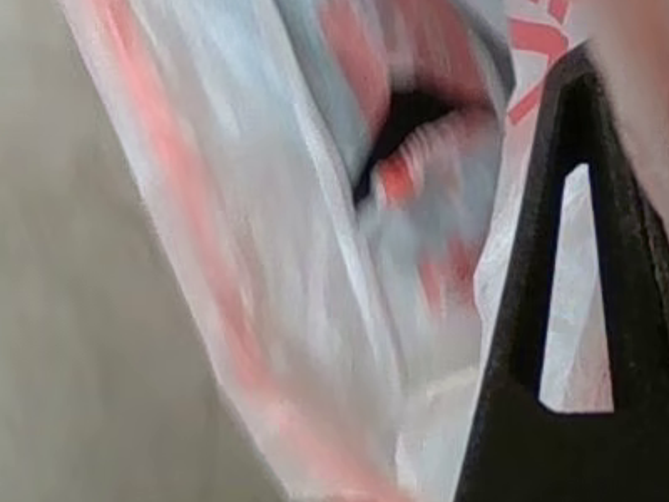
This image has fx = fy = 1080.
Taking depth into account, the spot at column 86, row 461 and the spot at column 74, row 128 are 8.7 inches apart.
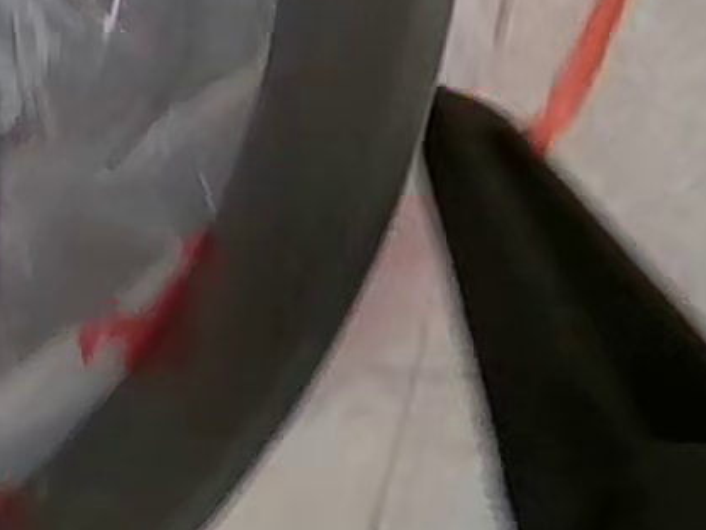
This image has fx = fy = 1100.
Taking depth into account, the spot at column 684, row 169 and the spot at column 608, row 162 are 1.3 inches apart.
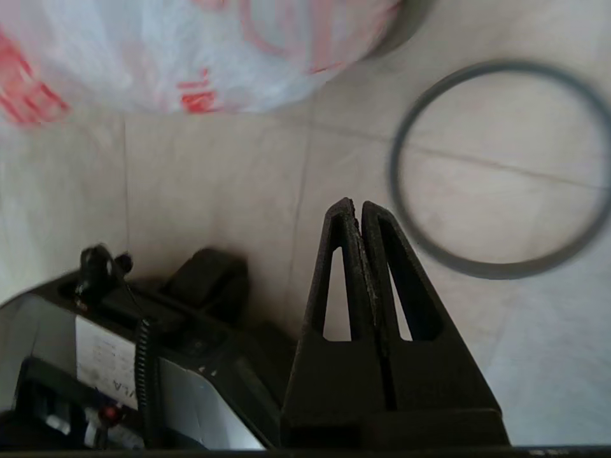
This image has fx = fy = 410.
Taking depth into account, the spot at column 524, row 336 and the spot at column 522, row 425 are 5.6 inches apart.
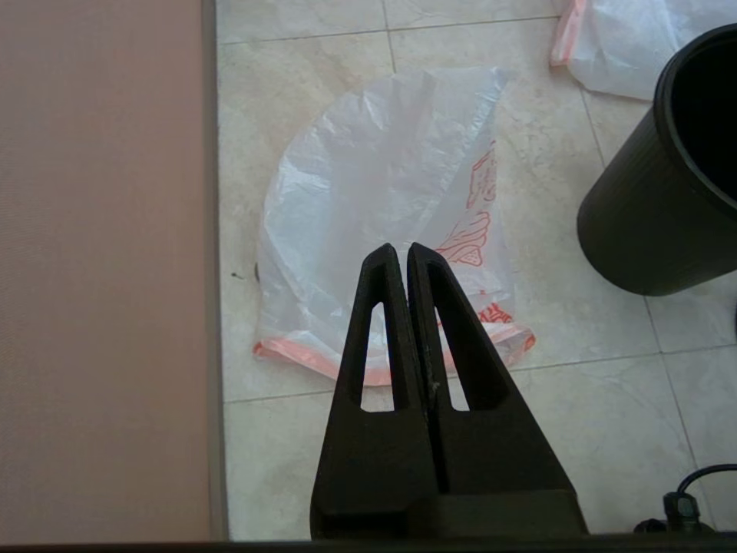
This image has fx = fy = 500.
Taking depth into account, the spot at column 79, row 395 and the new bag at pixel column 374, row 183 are 14.5 inches apart.
